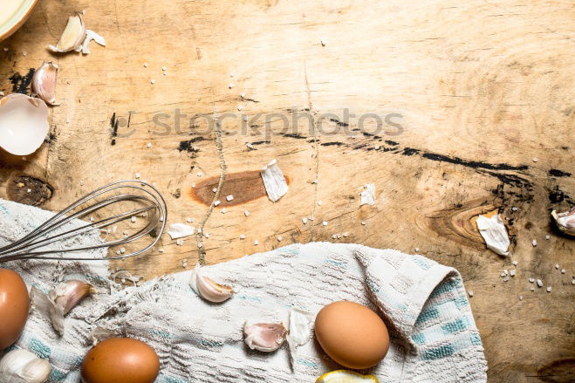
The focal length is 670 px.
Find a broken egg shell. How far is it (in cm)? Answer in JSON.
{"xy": [19, 124], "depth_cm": 46.6}
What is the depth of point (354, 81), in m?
0.482
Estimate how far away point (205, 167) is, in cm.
47.5
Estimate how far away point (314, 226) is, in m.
0.476
